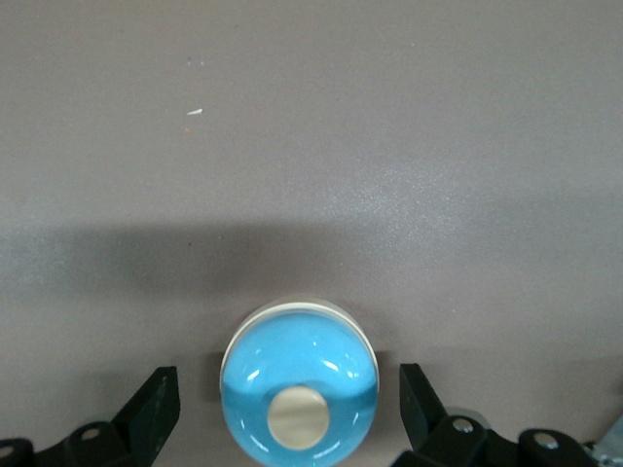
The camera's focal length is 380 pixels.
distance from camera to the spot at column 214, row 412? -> 158 mm
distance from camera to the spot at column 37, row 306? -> 156 mm
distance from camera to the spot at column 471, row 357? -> 162 mm
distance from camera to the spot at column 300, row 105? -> 159 mm
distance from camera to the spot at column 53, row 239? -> 156 mm
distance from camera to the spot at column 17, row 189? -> 155 mm
